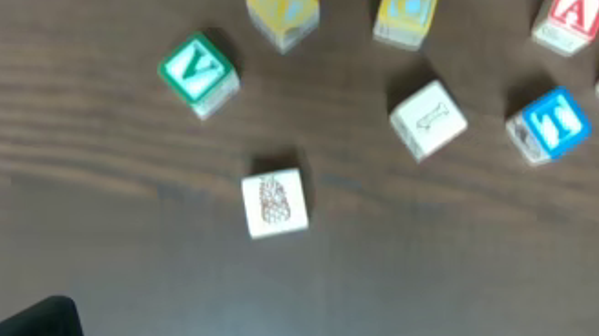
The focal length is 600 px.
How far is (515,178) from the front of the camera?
343mm

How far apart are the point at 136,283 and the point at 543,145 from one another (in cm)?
23.6

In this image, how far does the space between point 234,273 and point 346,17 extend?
0.535 ft

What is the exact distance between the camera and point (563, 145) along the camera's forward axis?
1.029 ft

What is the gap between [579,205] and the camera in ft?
1.116

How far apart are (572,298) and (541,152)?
3.53 inches

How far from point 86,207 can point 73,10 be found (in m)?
0.116

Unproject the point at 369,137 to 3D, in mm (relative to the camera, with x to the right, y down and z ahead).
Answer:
(42, -18, 347)

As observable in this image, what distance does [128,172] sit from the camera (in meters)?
0.348

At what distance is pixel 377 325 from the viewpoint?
0.336 metres

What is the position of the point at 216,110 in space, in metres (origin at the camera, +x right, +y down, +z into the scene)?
(-0.047, -0.034, 0.351)

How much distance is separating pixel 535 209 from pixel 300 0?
18.3 cm

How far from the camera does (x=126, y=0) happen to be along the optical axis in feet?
1.178

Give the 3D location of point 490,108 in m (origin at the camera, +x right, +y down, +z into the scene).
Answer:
(0.116, -0.036, 0.347)

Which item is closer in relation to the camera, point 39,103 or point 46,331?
point 46,331

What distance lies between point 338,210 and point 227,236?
0.210 feet

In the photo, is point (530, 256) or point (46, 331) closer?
point (46, 331)

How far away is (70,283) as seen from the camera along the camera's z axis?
342 millimetres

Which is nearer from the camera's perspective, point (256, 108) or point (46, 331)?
point (46, 331)

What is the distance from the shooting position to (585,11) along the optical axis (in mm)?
321

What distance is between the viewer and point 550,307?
0.335 m
